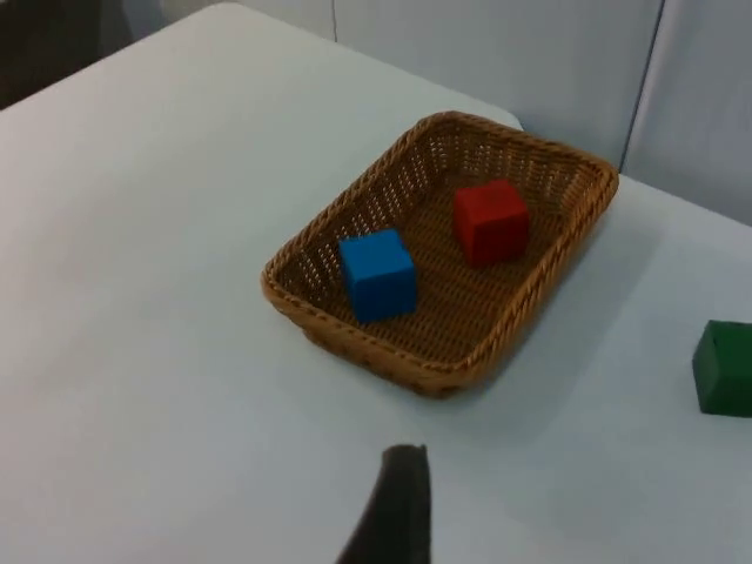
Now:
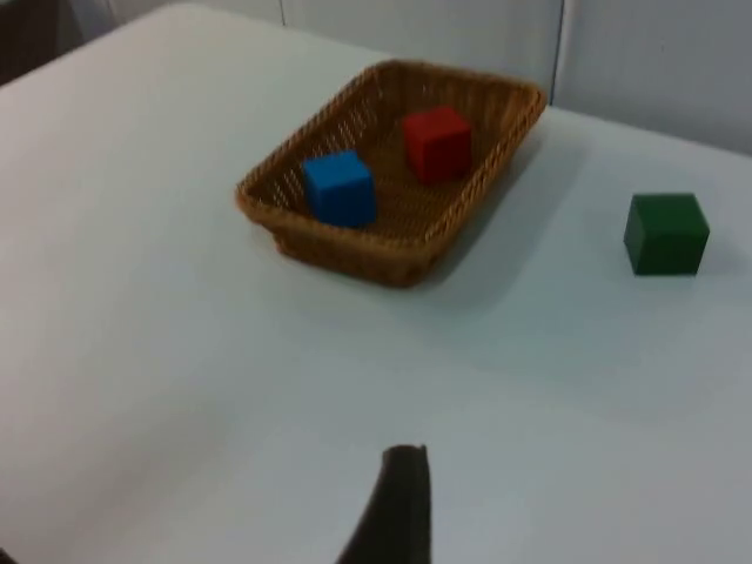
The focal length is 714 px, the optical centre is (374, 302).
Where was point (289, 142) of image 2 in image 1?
[327, 213]
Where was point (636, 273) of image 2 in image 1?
[703, 411]
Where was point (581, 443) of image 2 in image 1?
out of view
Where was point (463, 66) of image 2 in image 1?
[527, 111]
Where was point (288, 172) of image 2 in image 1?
[323, 246]
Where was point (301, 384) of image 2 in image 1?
[315, 515]
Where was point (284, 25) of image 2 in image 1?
[337, 40]
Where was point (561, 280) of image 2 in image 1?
[617, 408]
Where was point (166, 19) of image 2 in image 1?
[211, 21]
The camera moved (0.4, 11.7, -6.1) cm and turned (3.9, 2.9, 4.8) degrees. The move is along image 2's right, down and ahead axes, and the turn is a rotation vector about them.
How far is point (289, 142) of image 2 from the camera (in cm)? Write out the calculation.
Match in image 1: (327, 213)
Lens distortion: small
Corrected for the turn = (327, 213) rotated by (-3.9, -2.9, -4.8) degrees = (286, 267)
Parallax in y = 267 − 142 = 125 px
Pixels from centre = 267 − 302 = -35 px
Depth = (focal length × move down − pixels from centre × move ahead) / parallax = (714 × 11.7 − (-35) × (-6.1)) / 125 = (8353.8 − 213.5) / 125 = 8140.3 / 125 = 65.1 cm
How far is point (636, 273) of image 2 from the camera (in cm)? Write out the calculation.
Match in image 1: (703, 411)
Lens distortion: small
Corrected for the turn = (703, 411) rotated by (-3.9, -2.9, -4.8) degrees = (673, 432)
Parallax in y = 432 − 273 = 159 px
Pixels from centre = 432 − 302 = 130 px
Depth = (focal length × move down − pixels from centre × move ahead) / parallax = (714 × 11.7 − 130 × (-6.1)) / 159 = (8353.8 − (-793)) / 159 = 9146.8 / 159 = 57.5 cm
